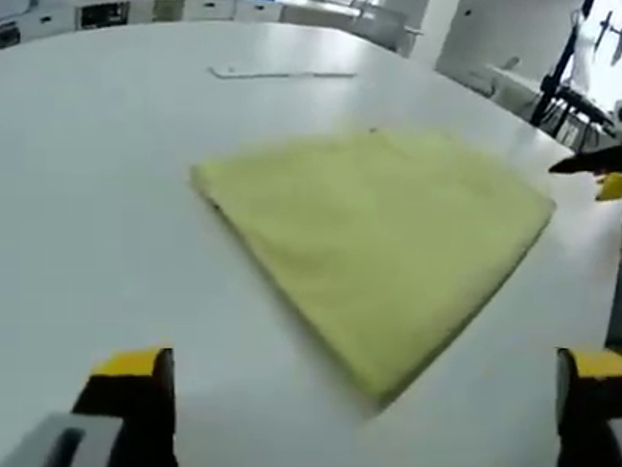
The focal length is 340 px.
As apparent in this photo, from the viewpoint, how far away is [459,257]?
246 mm

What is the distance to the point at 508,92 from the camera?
6.921ft

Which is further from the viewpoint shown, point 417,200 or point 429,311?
point 417,200

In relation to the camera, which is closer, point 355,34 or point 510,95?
point 510,95

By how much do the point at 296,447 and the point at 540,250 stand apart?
0.963 feet

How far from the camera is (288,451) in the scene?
129 mm

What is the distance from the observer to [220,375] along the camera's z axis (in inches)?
5.96

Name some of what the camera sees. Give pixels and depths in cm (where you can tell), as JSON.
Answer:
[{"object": "thin pale strip", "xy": [284, 73], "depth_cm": 52.6}, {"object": "broad white round table", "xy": [34, 206]}, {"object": "pale yellow cloth garment", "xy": [374, 246], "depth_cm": 23.4}]

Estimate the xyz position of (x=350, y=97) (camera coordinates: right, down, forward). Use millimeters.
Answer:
(59, -217, 500)

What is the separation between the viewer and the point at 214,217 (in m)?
0.235

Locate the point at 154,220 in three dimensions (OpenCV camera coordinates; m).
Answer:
(-0.113, -0.007, 0.220)

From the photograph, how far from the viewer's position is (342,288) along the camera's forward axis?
0.202 metres

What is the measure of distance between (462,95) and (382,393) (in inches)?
31.81

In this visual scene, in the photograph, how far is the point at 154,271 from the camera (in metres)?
0.189

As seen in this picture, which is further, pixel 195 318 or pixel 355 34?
pixel 355 34

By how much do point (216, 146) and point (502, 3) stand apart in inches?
218.85

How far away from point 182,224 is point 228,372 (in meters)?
0.113

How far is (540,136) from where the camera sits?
0.652m
